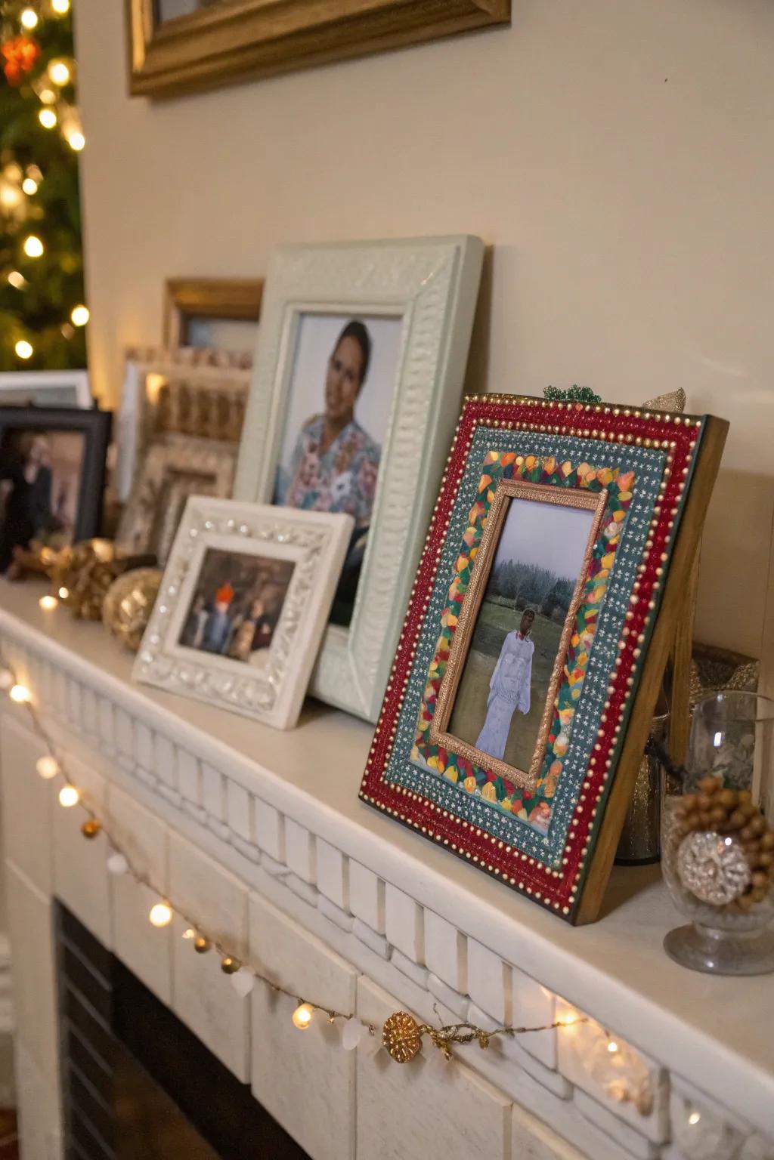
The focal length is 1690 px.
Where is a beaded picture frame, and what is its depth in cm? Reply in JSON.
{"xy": [541, 637], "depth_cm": 83.7}
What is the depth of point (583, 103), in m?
0.954
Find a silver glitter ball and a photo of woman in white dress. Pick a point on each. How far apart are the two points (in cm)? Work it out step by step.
Silver glitter ball: pixel (713, 867), depth ≈ 74.7 cm
Photo of woman in white dress: pixel (520, 630), depth ≈ 85.1 cm
Difference in the image plane ≈ 12.7 cm
Depth difference = 85.1 − 74.7 = 10.4 cm
Total distance = √(difference in the image plane² + depth difference²) = √(12.7² + 10.4²) = 16.4 cm
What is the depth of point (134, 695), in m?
1.114
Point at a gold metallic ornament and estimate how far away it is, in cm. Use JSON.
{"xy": [131, 605], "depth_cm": 119.7}
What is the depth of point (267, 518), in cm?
110.7
